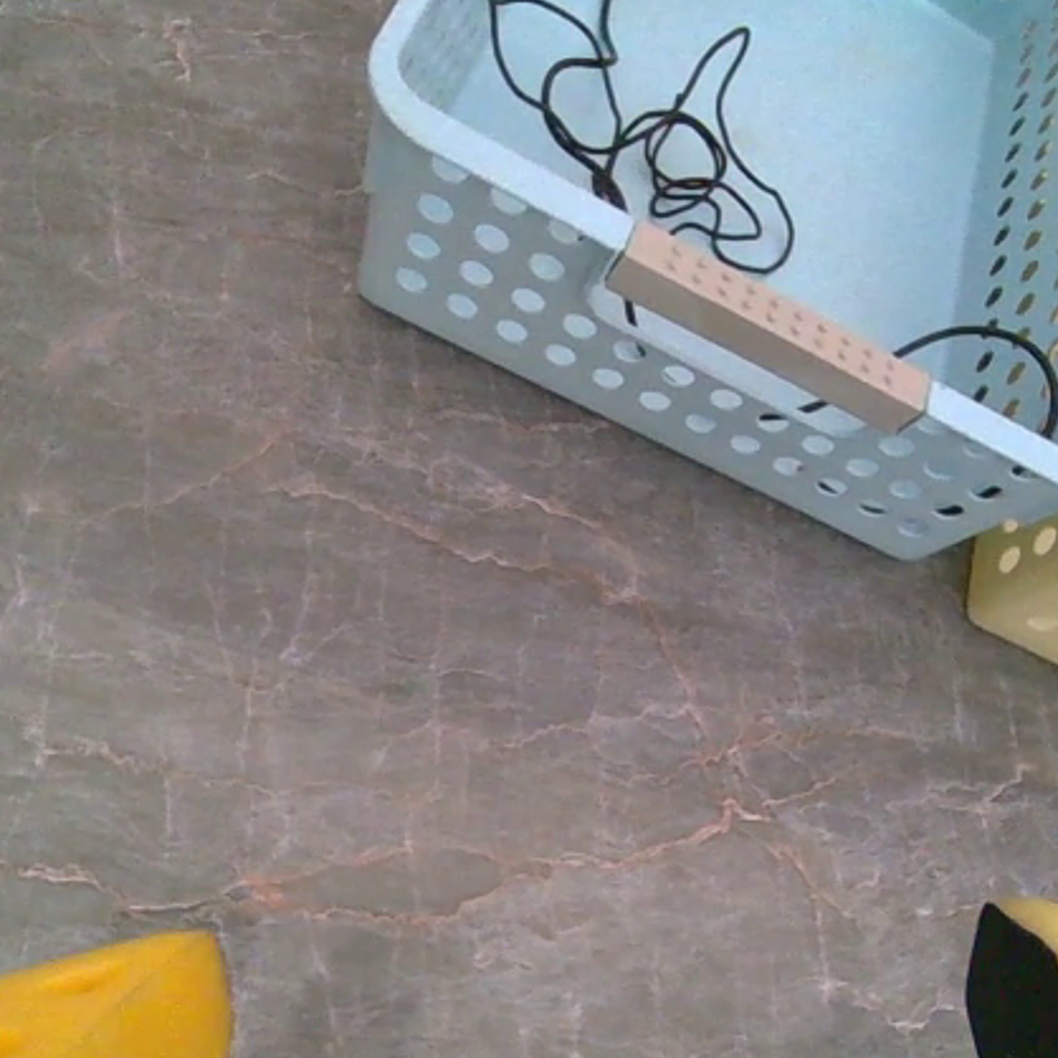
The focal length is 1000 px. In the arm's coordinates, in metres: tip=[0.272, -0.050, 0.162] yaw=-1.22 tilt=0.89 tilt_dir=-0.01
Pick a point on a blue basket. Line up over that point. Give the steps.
Blue basket: at (545, 256)
Spot straight below the gripper: (336, 961)
Error right in the picture ~ 0.027 m
Error up in the picture ~ 0.156 m
Picture right, in the arm's axes = (cos(yaw), sin(yaw)) = (cos(-1.22), sin(-1.22)) = (0.344, -0.939)
Picture up, in the arm's axes = (-sin(yaw), cos(yaw)) = (0.939, 0.344)
Move = error right * picture right + error up * picture up = 0.027 * (0.344, -0.939) + 0.156 * (0.939, 0.344) = (0.156, 0.028) m
Goal = tip + move = (0.272, -0.050) + (0.156, 0.028) = (0.428, -0.022) m
Distance to move = sqrt(0.156**2 + 0.028**2) = 0.158 m
Lined up before the move (within 0.02 m)? 0.158 >= 0.02, so no
